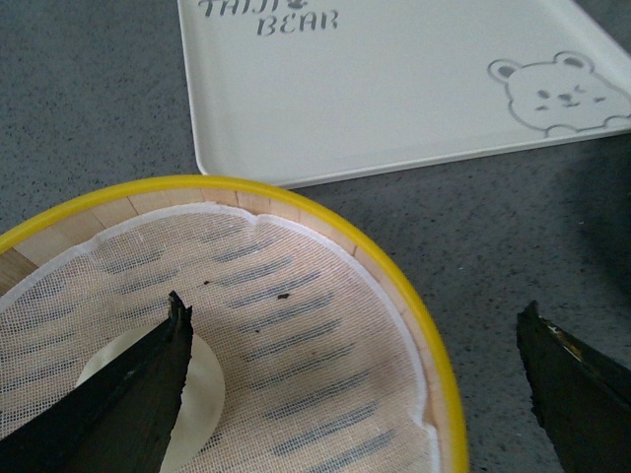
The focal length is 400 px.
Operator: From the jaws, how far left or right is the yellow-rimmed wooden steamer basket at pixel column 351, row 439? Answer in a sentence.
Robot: The lateral move that lines the hand up with the yellow-rimmed wooden steamer basket at pixel column 351, row 439 is 0.7 cm to the right.
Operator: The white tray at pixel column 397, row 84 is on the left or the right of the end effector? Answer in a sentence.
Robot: The lateral correction needed for the white tray at pixel column 397, row 84 is to the right.
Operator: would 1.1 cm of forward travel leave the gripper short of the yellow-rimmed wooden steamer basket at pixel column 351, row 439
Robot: Yes
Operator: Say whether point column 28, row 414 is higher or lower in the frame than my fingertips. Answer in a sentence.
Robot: In the frame, point column 28, row 414 appears lower than the fingertips.
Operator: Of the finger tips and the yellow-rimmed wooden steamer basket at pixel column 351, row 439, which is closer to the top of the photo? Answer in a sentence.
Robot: The finger tips are nearer the top of the photo than the yellow-rimmed wooden steamer basket at pixel column 351, row 439.
